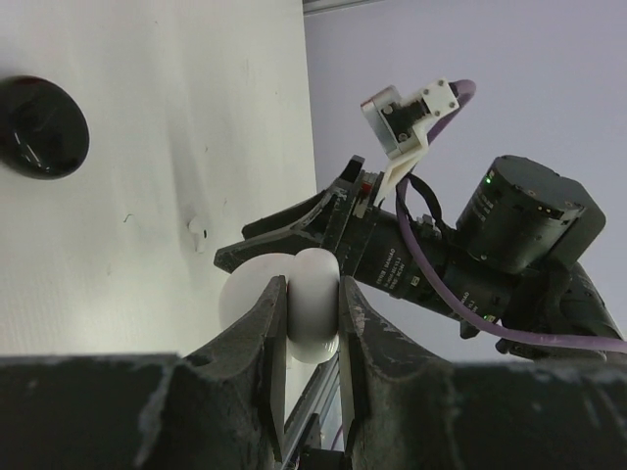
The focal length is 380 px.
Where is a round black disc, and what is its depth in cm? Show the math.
Location: (39, 128)
Endpoints: (45, 79), (45, 178)
Apparent span = 178 - 79 = 99 px
True span ≈ 4.8 cm
Depth = focal length × true span / apparent span = 380 × 4.8 / 99 = 18.4 cm
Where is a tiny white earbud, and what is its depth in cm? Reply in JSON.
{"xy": [197, 230], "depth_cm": 33.4}
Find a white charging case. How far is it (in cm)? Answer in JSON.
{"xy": [315, 313], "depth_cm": 13.8}
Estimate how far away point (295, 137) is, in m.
0.620
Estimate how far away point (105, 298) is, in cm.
23.4
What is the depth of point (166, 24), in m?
0.305
